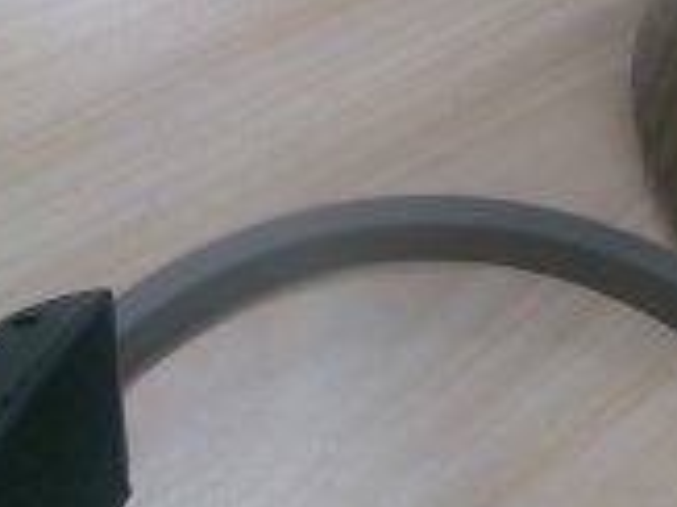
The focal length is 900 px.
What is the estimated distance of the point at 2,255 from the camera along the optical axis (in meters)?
0.206

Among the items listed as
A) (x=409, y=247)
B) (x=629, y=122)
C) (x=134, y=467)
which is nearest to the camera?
(x=134, y=467)

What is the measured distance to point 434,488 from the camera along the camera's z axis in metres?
0.187

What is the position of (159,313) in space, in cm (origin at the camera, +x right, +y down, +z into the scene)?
(-3.8, 1.3, 19.1)

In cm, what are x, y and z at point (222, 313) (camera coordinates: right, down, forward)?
(-2.6, 1.4, 20.3)

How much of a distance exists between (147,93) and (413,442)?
4.38 inches

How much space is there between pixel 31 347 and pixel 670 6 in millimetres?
181

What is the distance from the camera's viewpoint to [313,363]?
0.199 m

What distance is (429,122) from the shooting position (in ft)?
0.770

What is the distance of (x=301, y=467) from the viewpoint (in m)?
0.188

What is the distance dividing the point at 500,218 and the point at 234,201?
0.208ft

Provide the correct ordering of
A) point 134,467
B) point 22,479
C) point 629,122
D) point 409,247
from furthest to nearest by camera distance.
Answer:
1. point 629,122
2. point 409,247
3. point 134,467
4. point 22,479

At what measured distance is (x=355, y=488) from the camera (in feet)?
0.611

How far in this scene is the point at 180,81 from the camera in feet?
0.770

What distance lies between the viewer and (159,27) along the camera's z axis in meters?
0.243

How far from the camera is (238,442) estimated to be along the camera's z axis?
7.45 inches

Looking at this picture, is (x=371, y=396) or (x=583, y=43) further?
(x=583, y=43)

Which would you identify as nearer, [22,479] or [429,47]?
[22,479]

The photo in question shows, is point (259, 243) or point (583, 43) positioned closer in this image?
point (259, 243)

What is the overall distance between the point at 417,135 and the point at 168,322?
0.082 meters

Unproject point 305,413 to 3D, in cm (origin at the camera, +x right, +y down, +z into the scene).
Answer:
(-0.7, 3.5, 19.3)

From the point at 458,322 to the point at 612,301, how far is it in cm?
3.8

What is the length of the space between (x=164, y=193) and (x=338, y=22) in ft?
0.233
